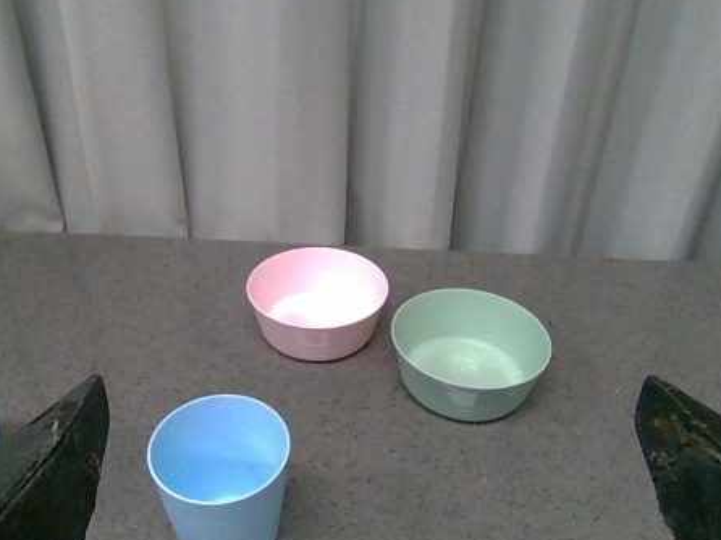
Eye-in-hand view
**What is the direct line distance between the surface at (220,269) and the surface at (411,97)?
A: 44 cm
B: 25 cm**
B

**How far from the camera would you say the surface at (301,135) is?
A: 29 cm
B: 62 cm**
B

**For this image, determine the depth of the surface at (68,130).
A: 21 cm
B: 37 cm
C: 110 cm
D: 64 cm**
D

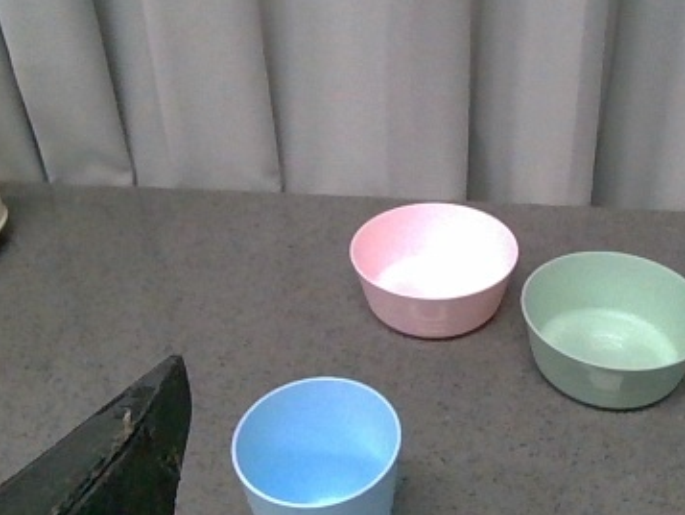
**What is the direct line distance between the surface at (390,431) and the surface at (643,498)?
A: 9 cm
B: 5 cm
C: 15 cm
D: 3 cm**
C

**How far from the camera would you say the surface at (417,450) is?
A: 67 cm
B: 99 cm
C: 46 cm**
C

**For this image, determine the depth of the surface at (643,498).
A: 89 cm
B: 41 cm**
B

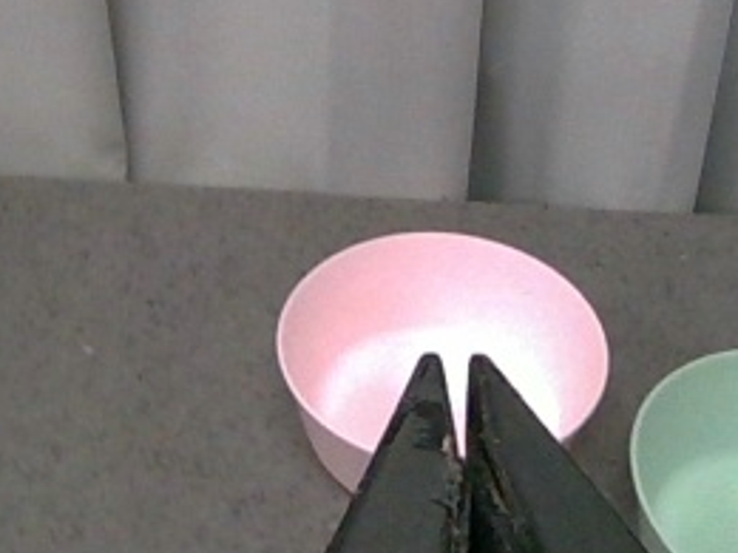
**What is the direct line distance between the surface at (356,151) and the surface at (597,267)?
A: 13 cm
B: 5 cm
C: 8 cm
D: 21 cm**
A

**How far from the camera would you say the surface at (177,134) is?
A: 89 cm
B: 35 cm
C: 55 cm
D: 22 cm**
C

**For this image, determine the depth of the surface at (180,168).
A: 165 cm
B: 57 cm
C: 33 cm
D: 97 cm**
B

